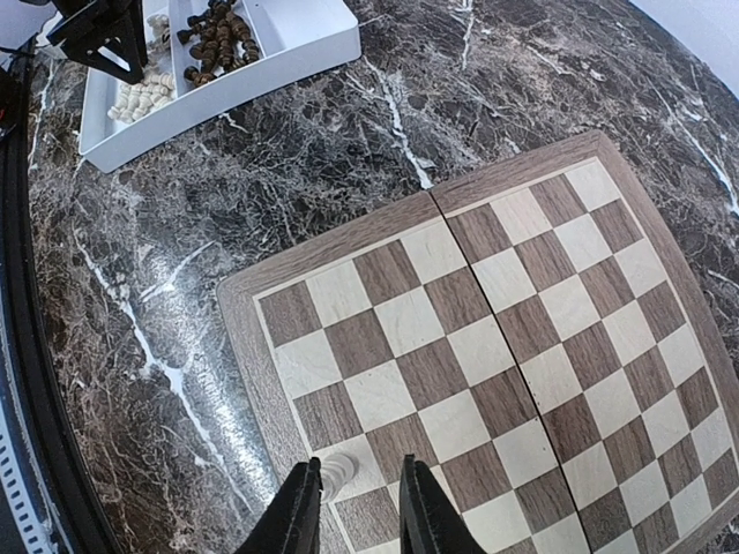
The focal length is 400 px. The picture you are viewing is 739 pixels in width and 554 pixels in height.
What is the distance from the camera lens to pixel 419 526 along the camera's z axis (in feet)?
0.223

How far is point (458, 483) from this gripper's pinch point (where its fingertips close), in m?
0.115

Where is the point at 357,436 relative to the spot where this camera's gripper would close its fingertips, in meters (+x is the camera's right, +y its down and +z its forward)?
(-0.001, 0.031, 0.102)

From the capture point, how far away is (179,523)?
0.211m

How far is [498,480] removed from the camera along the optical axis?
179 millimetres

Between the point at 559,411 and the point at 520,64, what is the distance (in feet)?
0.914

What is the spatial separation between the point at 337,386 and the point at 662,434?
0.194 meters

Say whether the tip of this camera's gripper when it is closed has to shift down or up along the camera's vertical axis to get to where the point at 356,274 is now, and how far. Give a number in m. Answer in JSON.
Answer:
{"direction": "up", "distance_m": 0.054}

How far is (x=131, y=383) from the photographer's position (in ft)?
0.804

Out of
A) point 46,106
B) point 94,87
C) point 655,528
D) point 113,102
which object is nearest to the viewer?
point 655,528

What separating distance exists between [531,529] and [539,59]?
356mm

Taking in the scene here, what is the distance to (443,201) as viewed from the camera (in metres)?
0.229

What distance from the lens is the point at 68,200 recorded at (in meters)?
0.308

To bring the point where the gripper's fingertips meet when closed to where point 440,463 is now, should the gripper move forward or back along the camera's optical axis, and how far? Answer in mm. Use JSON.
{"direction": "forward", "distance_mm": 93}

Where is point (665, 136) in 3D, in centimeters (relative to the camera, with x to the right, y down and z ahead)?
(26.3, -12.1, 25.3)

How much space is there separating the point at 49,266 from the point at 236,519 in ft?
0.903

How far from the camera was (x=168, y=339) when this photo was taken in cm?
25.1

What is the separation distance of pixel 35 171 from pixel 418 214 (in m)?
0.422

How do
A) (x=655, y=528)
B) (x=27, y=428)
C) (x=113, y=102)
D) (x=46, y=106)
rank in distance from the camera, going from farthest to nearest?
(x=46, y=106) > (x=113, y=102) > (x=27, y=428) > (x=655, y=528)

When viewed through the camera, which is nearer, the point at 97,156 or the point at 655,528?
the point at 655,528

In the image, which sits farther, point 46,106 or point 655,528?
point 46,106

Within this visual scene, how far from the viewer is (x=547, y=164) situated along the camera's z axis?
0.753 ft

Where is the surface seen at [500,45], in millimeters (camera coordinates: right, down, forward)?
(127, -209, 298)

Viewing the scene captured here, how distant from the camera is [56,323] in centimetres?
26.8

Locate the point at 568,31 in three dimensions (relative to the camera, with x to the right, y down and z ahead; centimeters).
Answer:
(20.6, -24.1, 29.8)

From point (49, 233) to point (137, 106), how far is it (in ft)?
0.494

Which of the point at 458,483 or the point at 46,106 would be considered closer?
the point at 458,483
